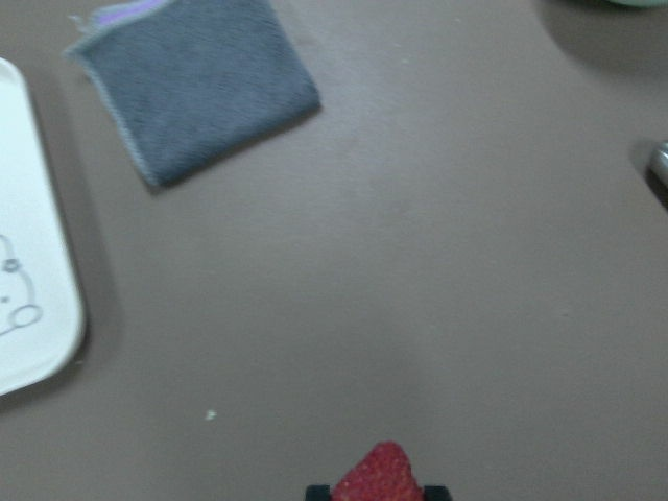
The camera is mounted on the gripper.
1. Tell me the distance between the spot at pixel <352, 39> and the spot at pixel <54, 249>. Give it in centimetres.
About 23.1cm
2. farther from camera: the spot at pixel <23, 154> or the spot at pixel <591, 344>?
The spot at pixel <23, 154>
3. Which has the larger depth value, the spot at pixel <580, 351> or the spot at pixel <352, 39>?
The spot at pixel <352, 39>
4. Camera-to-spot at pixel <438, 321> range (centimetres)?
About 27.3cm
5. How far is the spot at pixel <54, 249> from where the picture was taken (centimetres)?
About 29.4cm
